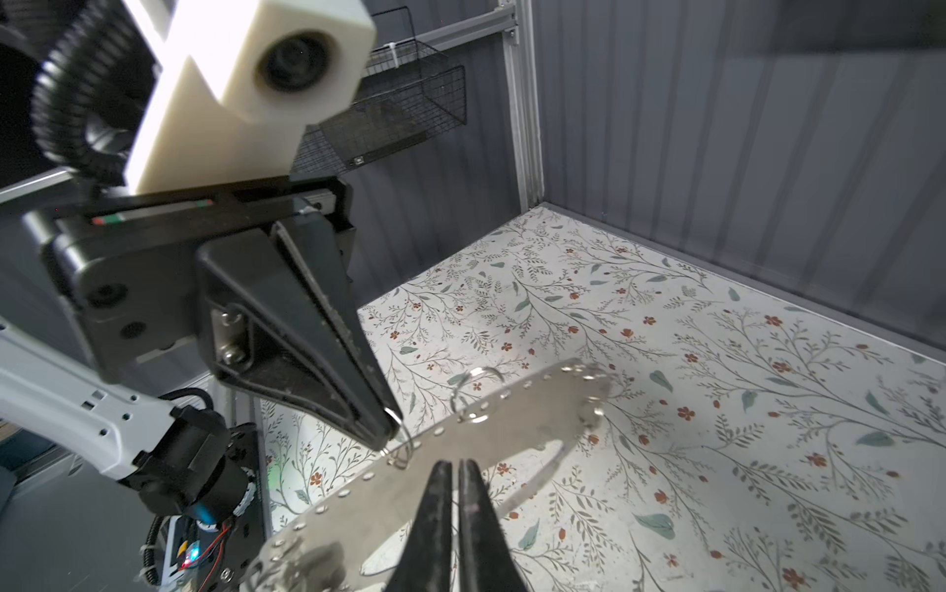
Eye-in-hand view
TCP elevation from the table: 300 mm
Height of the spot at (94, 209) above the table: 379 mm
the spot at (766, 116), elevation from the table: 206 mm
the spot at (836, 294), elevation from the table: 0 mm
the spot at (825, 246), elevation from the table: 63 mm
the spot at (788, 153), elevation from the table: 166 mm
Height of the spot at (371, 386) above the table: 312 mm
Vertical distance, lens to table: 395 mm
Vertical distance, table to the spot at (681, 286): 0 mm
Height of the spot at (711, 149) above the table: 158 mm
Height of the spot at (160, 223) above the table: 370 mm
